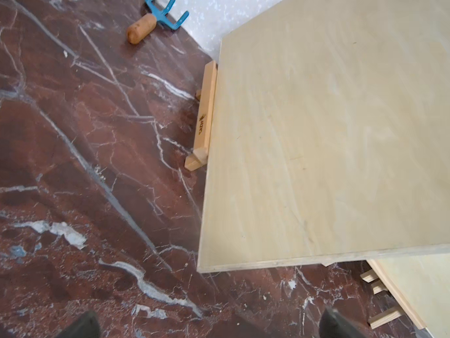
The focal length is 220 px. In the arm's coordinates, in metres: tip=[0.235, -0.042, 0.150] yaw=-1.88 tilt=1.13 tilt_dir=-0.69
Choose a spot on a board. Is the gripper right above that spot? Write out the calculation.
Board: pixel (368, 158)
Where the gripper would land: (106, 328)
Error right in the image ≈ 0.124 m
Error up in the image ≈ 0.111 m
Image right, in the arm's axes = (cos(yaw), sin(yaw)) = (cos(-1.88), sin(-1.88)) = (-0.304, -0.953)
Image up, in the arm's axes = (-sin(yaw), cos(yaw)) = (0.953, -0.304)
Move = error right · image right + error up · image up = 0.124 · (-0.304, -0.953) + 0.111 · (0.953, -0.304) = (0.068, -0.152) m
Goal = tip + move = (0.235, -0.042) + (0.068, -0.152) = (0.303, -0.194) m
Length of the move = √(0.068² + (-0.152)²) = 0.167 m
Lined up (within 0.02 m)? 0.167 ≥ 0.02, so no
